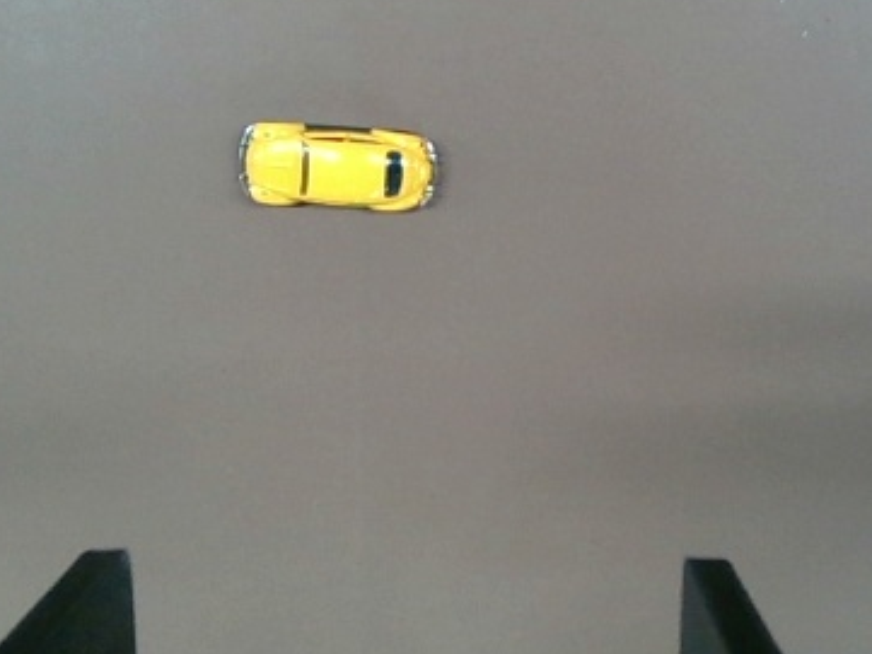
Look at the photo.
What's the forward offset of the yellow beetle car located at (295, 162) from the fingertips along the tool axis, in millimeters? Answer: 363 millimeters
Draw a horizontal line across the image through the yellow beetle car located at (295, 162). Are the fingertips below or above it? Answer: below
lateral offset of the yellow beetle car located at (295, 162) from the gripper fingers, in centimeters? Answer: left: 8.6 centimeters
